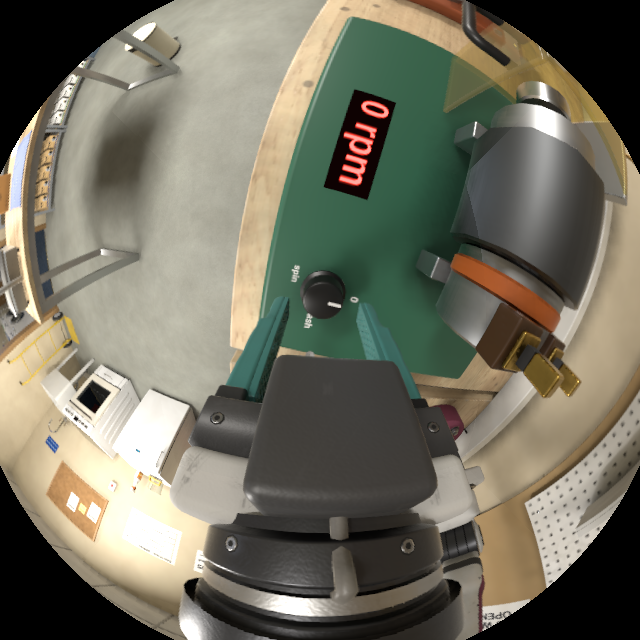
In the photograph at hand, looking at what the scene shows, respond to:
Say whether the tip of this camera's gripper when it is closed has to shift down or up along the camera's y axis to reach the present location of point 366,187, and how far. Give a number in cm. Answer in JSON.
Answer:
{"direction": "up", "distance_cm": 10.6}

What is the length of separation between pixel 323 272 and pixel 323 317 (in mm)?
41

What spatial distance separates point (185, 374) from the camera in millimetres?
1581

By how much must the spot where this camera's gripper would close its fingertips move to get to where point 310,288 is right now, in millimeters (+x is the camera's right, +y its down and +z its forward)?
(-11, -18, 9)

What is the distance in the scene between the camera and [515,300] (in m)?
0.084

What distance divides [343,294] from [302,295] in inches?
1.54

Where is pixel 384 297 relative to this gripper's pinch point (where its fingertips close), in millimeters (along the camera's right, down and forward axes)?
(62, -14, 38)

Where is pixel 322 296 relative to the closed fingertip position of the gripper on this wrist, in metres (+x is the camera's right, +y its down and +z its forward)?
(-0.001, -0.012, 0.012)

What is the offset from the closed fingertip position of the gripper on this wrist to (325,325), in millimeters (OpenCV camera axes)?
(3, 14, 54)

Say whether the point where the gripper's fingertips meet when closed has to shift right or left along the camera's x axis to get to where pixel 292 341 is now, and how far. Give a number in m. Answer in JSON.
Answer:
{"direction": "left", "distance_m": 0.034}

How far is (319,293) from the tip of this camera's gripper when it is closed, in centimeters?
1.8

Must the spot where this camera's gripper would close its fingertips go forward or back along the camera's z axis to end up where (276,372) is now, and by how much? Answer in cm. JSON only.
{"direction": "back", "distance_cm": 12.4}

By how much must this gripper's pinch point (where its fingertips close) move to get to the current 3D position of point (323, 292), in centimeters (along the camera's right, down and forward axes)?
(0.0, -1.5, 1.0)

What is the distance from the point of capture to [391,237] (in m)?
0.177

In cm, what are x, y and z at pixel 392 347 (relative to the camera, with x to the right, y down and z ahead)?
(4.0, 1.5, 11.2)

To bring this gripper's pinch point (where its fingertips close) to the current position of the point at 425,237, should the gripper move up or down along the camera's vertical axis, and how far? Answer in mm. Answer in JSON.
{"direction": "up", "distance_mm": 70}

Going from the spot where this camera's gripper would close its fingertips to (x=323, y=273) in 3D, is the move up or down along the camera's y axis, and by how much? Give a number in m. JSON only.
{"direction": "up", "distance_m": 0.034}

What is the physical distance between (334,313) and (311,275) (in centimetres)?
4.1

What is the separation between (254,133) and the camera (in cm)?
77.0

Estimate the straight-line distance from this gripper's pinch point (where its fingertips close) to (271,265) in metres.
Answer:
0.069
